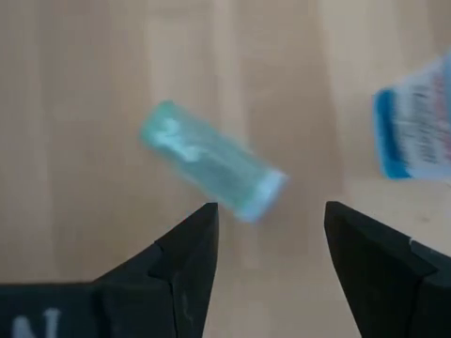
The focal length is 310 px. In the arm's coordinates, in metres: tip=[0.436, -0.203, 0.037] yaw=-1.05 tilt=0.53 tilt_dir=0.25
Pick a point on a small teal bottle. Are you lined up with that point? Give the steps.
Small teal bottle: at (211, 160)
Going straight down, the gripper lands at: (256, 217)
Gap right in the image: about -0.022 m
Gap up in the image: about 0.026 m
Image right, in the arm's axes = (cos(yaw), sin(yaw)) = (cos(-1.05), sin(-1.05)) = (0.498, -0.867)
Image up, in the arm's axes = (-sin(yaw), cos(yaw)) = (0.867, 0.498)
Move = gap right * image right + gap up * image up = -0.022 * (0.498, -0.867) + 0.026 * (0.867, 0.498) = (0.012, 0.032) m
New position = tip + move = (0.436, -0.203) + (0.012, 0.032) = (0.448, -0.171) m
Length of the move = sqrt(0.012^2 + 0.032^2) = 0.034 m
Lined up (within 0.02 m)? 0.034 >= 0.02, so no
